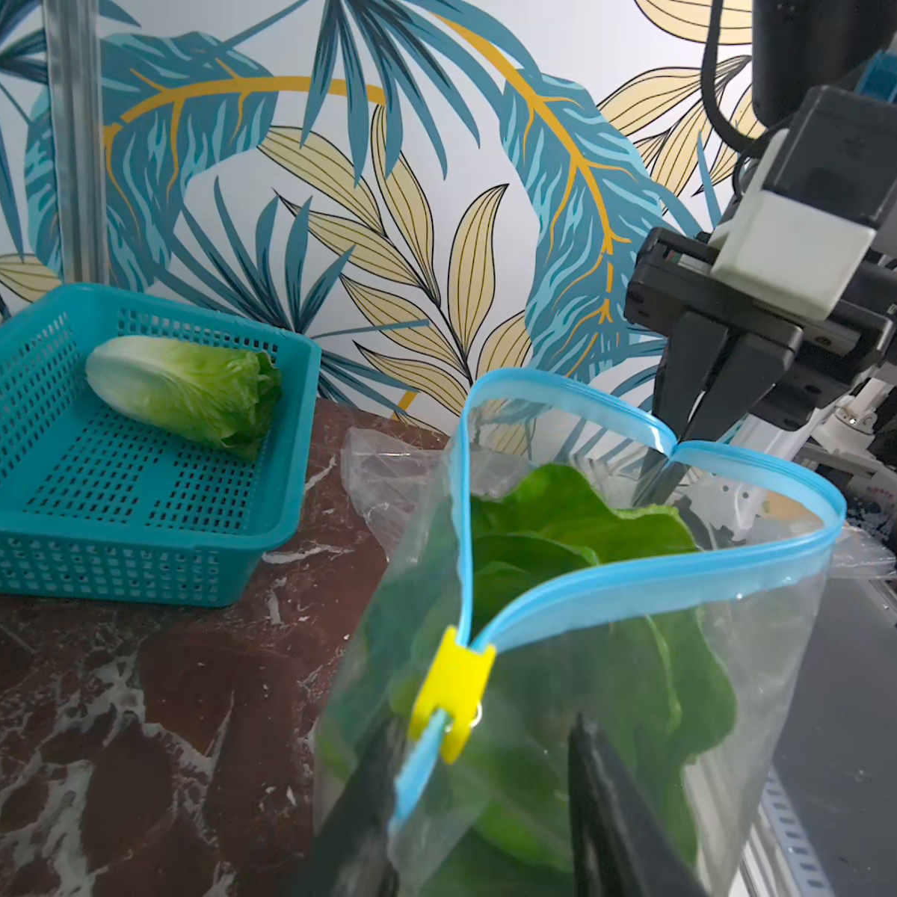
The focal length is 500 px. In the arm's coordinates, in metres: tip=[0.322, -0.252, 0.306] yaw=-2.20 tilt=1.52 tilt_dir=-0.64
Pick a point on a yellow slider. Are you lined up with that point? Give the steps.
Yellow slider: pixel (451, 690)
Going straight down, the gripper lands at: (488, 730)
Error right in the image ≈ -0.011 m
Error up in the image ≈ -0.005 m (measured in the arm's xy plane; from this camera angle, the point appears above the landing spot)
Image right, in the arm's axes = (cos(yaw), sin(yaw)) = (cos(-2.20), sin(-2.20)) = (-0.589, -0.808)
Image up, in the arm's axes = (-sin(yaw), cos(yaw)) = (0.808, -0.589)
Move = error right * image right + error up * image up = -0.011 * (-0.589, -0.808) + (-0.005) * (0.808, -0.589) = (0.002, 0.012) m
New position = tip + move = (0.322, -0.252) + (0.002, 0.012) = (0.324, -0.240) m
Distance to move = sqrt(0.002^2 + 0.012^2) = 0.012 m
Lined up (within 0.02 m)? 0.012 < 0.02, so yes
